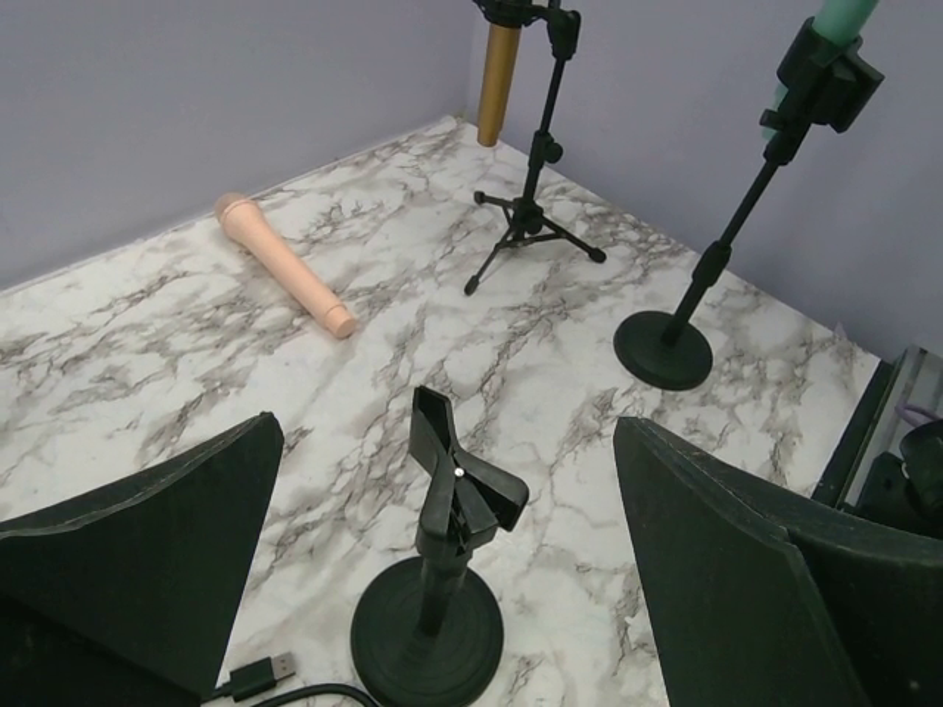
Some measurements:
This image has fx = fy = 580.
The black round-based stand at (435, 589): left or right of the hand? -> left
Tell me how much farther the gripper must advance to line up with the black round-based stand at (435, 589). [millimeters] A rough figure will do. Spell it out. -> twenty-nine millimetres
